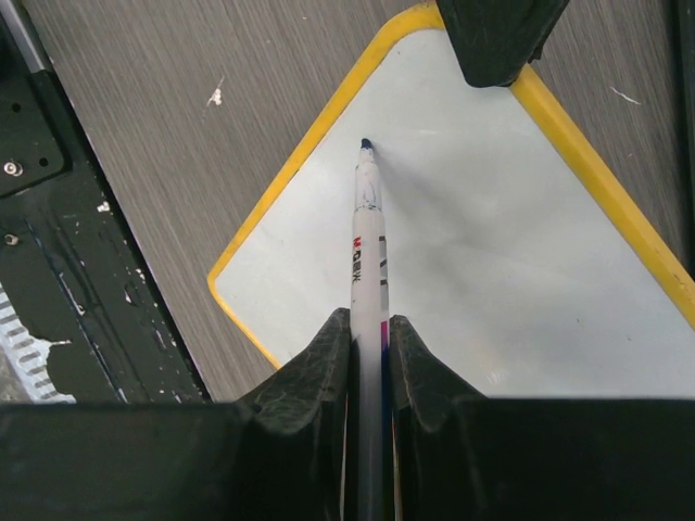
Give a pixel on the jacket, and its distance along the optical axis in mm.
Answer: This photo doesn't show any jacket.
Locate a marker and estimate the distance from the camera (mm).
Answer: column 365, row 250, 127 millimetres
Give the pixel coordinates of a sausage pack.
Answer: No sausage pack in view, so I can't say.
